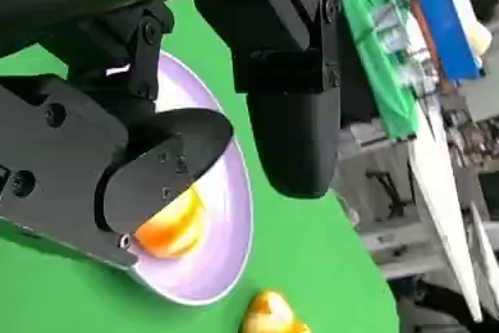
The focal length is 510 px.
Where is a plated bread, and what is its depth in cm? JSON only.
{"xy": [169, 223], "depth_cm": 33.2}
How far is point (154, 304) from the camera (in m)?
0.338
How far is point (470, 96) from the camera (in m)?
1.451
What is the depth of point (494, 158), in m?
4.474
